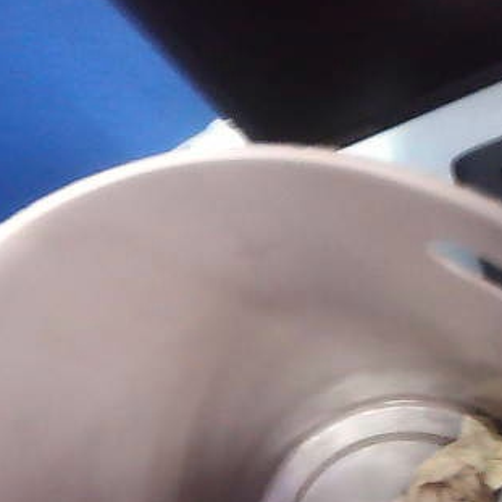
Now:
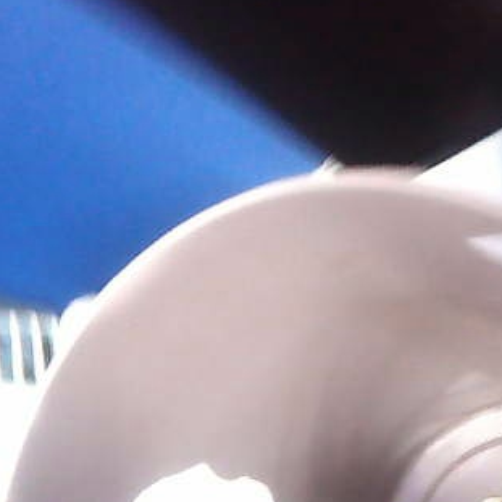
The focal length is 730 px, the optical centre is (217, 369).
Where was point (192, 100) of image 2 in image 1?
[79, 41]
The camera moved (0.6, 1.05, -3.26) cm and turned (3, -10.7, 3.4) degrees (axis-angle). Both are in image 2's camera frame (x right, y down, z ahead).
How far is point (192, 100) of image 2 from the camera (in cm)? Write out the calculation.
Match in image 1: (79, 41)
Lens distortion: small
Without the rotation = (79, 41) rotated by (-3, 10.7, -3.4) degrees = (201, 96)
Shift in x = 201 - 192 = 9 px, too small to triangulate
Depth ~ 40.1 cm
